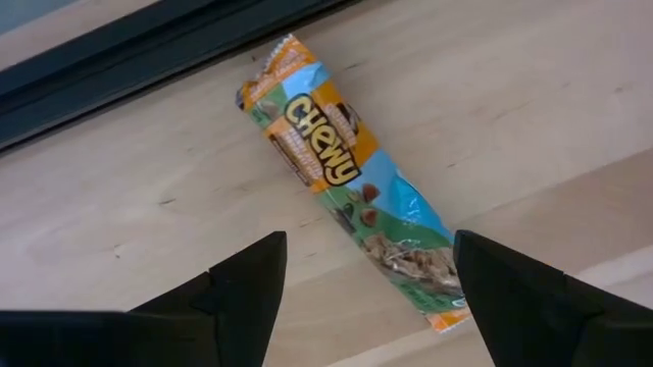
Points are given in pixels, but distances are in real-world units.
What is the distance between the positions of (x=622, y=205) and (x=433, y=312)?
97mm

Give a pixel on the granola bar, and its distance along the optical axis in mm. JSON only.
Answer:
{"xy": [351, 188], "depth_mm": 118}

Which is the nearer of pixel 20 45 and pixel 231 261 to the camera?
pixel 231 261

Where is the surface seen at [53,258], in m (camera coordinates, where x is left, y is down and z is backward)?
(0.115, 0.030, -0.135)

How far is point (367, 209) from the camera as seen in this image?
12.0 centimetres

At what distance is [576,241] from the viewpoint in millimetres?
149

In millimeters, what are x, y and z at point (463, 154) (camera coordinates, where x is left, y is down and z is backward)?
(-55, -13, -136)

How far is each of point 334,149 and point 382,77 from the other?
36 mm

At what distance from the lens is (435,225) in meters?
0.127

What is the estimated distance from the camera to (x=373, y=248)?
125mm

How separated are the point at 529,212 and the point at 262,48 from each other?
13.0cm

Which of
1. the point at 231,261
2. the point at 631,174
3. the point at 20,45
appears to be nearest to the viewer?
the point at 231,261

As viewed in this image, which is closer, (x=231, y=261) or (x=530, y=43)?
(x=231, y=261)

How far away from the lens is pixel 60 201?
130 mm

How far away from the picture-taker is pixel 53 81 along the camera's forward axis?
0.359 feet

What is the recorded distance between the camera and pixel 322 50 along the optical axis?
0.123m

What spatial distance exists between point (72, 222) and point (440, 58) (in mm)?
160

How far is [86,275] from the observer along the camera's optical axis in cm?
13.8
